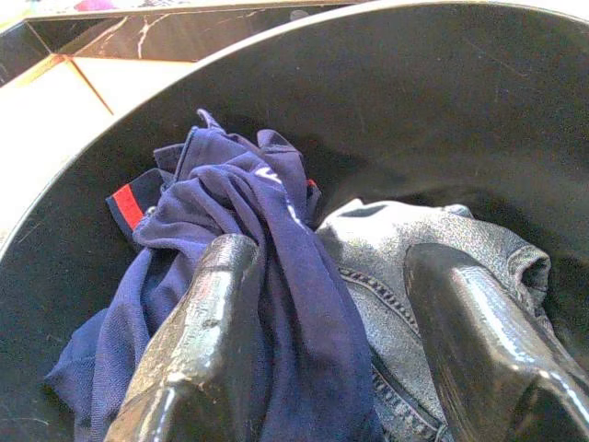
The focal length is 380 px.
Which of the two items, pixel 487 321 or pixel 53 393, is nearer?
pixel 487 321

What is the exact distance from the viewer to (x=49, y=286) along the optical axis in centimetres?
19.1

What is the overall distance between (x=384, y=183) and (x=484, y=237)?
8.3 centimetres

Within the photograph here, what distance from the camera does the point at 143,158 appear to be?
9.28 inches

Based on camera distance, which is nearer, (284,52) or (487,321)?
(487,321)

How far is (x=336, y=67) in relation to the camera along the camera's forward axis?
231mm

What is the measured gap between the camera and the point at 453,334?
0.071m

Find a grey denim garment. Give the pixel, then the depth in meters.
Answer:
(382, 244), 0.263 meters

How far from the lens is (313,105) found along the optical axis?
249 mm

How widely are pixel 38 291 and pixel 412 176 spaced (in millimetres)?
238

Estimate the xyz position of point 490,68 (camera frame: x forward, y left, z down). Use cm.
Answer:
(19.6, -9.9, -7.9)

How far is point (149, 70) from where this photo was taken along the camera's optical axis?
73.4 centimetres

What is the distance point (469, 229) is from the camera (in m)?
0.238

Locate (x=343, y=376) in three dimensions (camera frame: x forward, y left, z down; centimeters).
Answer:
(13.4, -1.6, 5.5)

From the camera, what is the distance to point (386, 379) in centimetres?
22.5

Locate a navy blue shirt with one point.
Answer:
[308,304]

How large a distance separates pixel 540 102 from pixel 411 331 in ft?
0.476

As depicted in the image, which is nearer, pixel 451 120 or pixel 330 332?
pixel 330 332

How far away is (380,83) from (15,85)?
947 millimetres
